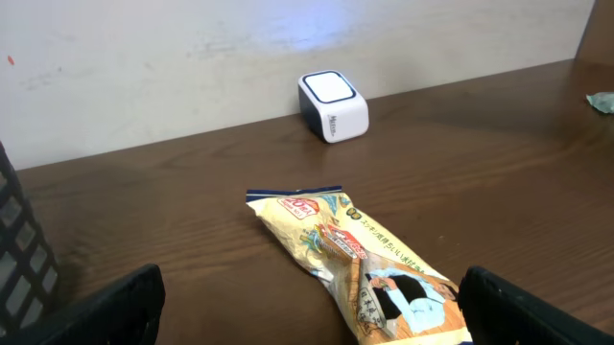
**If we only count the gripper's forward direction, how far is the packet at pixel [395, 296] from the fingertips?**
76 millimeters

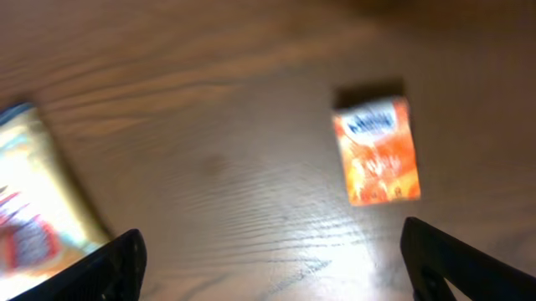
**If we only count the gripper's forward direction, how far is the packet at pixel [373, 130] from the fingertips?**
107 millimeters

